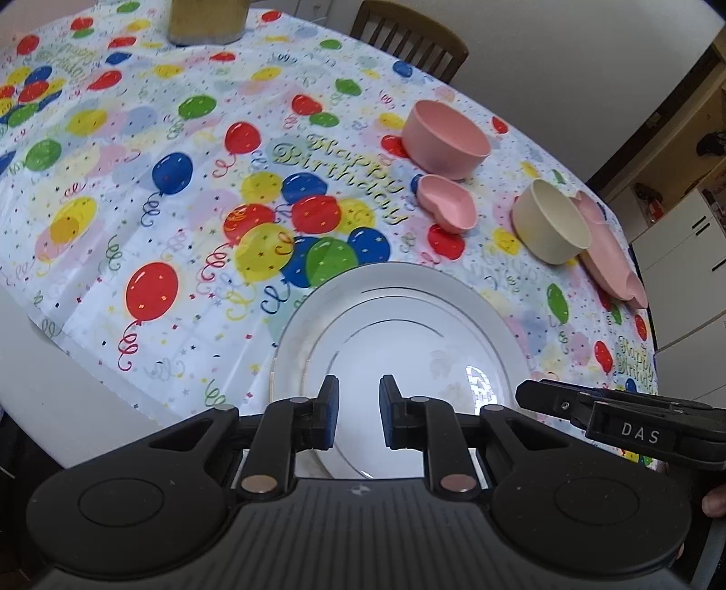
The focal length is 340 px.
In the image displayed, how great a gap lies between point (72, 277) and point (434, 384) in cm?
28.4

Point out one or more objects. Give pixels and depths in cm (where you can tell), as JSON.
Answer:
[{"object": "cream bowl", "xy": [551, 219]}, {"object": "pink heart-shaped plate", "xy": [610, 252], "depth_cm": 47.2}, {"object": "pink bowl", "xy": [444, 139]}, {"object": "wooden chair", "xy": [408, 33], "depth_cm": 94.4}, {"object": "small pink heart-shaped dish", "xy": [447, 202]}, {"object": "balloon-print tablecloth", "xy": [159, 190], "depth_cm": 23.9}]

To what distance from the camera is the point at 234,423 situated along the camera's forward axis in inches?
3.48

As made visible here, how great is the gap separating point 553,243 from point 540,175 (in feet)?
0.819

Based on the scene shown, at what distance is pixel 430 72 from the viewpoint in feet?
3.225

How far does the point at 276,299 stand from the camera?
244mm

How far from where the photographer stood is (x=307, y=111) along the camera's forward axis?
36.6 centimetres

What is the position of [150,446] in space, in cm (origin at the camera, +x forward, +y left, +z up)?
(6.7, 5.1, -3.5)

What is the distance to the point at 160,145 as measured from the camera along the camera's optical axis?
10.83 inches

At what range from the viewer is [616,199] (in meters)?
2.353

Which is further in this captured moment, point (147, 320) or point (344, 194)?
point (344, 194)

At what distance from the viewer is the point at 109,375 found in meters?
0.178

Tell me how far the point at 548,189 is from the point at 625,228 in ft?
8.877

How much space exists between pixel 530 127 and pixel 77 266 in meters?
1.450

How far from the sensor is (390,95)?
1.503 ft

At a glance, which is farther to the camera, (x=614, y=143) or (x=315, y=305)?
(x=614, y=143)

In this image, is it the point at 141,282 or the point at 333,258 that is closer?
the point at 141,282

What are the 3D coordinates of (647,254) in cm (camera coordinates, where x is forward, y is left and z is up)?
(185.2, -217.6, 36.0)
